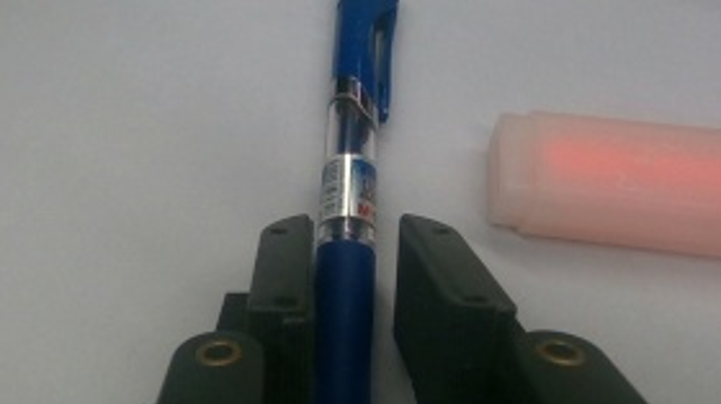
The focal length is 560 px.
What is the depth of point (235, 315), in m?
0.08
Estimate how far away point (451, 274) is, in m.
0.08
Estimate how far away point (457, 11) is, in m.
0.15
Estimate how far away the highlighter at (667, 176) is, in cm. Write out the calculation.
Real span ≈ 2.5 cm
Endpoints: (660, 248), (672, 127)
Apparent span = √((672 − 660)² + (248 − 127)²) = 122 px
Depth = focal length × real span / apparent span = 560 × 2.5 / 122 = 11.5 cm
